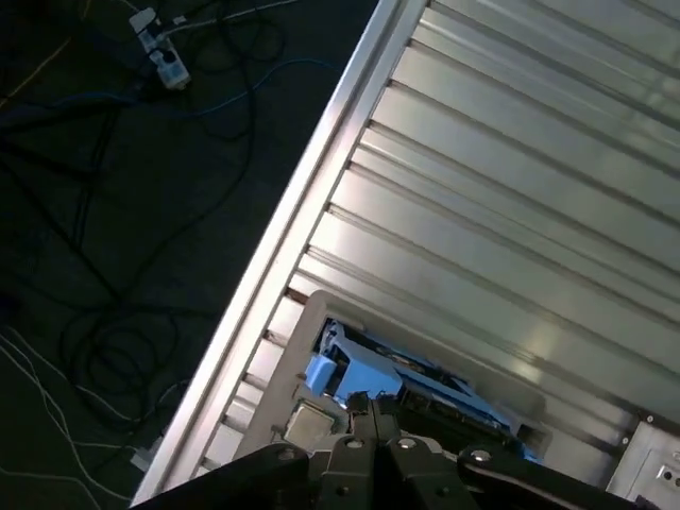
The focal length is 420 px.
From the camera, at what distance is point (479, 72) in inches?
14.08

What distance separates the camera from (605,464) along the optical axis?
351 millimetres

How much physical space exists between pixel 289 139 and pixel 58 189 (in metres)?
0.642

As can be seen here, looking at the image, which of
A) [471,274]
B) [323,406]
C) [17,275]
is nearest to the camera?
[323,406]

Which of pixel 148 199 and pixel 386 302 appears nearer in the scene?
pixel 386 302

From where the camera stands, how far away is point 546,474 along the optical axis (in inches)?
3.97

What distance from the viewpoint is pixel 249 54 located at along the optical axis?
1165 mm

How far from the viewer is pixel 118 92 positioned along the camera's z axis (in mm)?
1118

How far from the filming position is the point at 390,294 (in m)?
0.353

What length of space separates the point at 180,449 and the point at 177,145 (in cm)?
98.5

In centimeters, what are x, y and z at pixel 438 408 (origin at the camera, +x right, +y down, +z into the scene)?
(4.7, 7.1, 19.9)

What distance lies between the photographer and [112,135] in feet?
3.748

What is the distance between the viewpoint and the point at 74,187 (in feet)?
3.725

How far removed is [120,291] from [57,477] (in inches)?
21.78

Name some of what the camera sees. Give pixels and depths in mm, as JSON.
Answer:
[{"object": "ribbed metal table", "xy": [510, 191], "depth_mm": 356}]

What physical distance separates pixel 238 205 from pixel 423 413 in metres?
1.030

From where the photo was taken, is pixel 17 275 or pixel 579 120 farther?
pixel 17 275

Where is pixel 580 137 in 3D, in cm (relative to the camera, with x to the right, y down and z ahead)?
(20.7, -10.5, 35.8)
